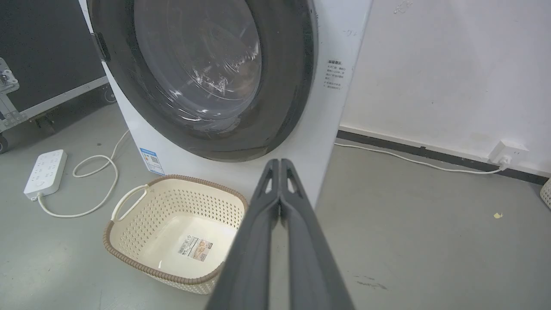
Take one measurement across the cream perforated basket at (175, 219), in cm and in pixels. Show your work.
Actual span ≈ 25.5 cm
Edge pixels: (151, 276), (193, 177)
Span in pixels = √((193 − 151)² + (276 − 177)²) = 108 px
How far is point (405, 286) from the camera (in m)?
0.53
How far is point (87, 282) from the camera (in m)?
0.50
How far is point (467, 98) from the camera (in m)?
0.74
